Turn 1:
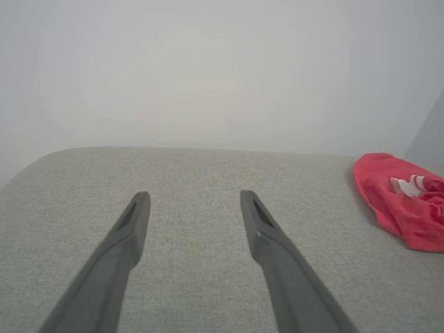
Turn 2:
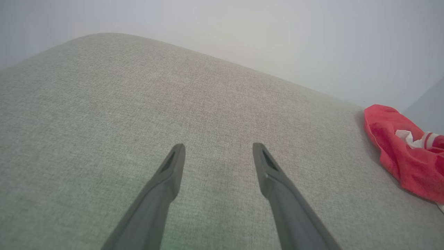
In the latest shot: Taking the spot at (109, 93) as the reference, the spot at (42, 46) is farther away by thirty-five centimetres.
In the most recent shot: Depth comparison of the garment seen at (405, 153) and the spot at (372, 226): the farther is the garment seen at (405, 153).
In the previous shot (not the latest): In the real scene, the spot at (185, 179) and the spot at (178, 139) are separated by thirty-one centimetres, point to point.
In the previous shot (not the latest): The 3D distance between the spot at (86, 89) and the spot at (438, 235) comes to sixty-eight centimetres.
